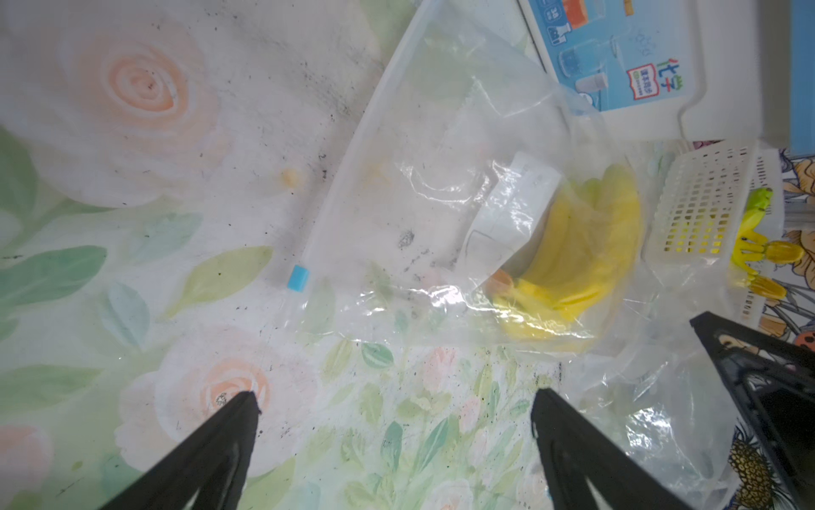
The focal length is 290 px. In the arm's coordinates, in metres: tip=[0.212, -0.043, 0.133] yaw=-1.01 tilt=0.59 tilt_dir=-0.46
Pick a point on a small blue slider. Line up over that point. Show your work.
Small blue slider: pixel (298, 279)
Spot straight below the gripper: (311, 295)
Error right in the picture ≈ -0.010 m
Error up in the picture ≈ 0.014 m
Picture right, in the arm's axes = (cos(yaw), sin(yaw)) = (cos(-1.01), sin(-1.01)) = (0.532, -0.847)
Picture up, in the arm's axes = (-sin(yaw), cos(yaw)) = (0.847, 0.532)
Move = error right × picture right + error up × picture up = -0.010 × (0.532, -0.847) + 0.014 × (0.847, 0.532) = (0.007, 0.016) m
Target = tip + move = (0.212, -0.043) + (0.007, 0.016) = (0.219, -0.027) m
Distance to move = √(0.007² + 0.016²) = 0.017 m
Lined up to begin with (within 0.02 m)? 0.017 < 0.02, so yes
